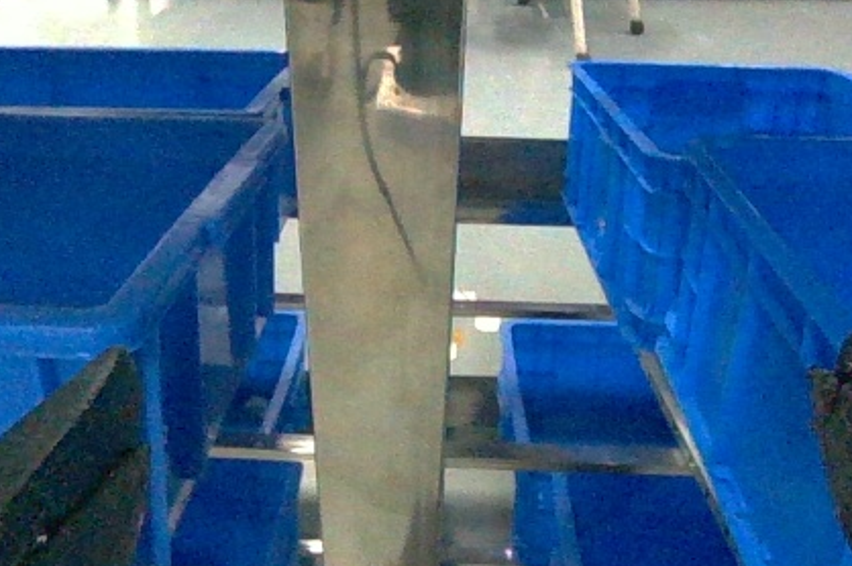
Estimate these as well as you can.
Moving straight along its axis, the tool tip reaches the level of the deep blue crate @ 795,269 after 24.8 centimeters.
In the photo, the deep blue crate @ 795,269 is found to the right of the gripper.
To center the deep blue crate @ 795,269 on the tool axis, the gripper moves 17.9 centimeters to the right and 16.6 centimeters down.
